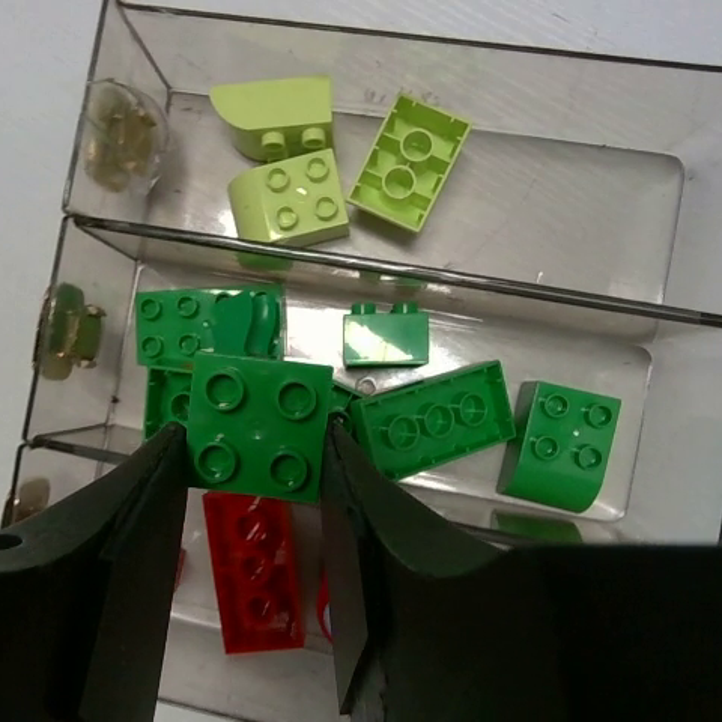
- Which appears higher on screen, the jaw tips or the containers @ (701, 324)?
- The containers @ (701, 324).
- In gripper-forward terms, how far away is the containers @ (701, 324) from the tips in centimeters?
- 4.4 cm.
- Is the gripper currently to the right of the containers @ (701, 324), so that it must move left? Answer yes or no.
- No.
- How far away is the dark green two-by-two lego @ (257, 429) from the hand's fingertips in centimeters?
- 1.5 cm.
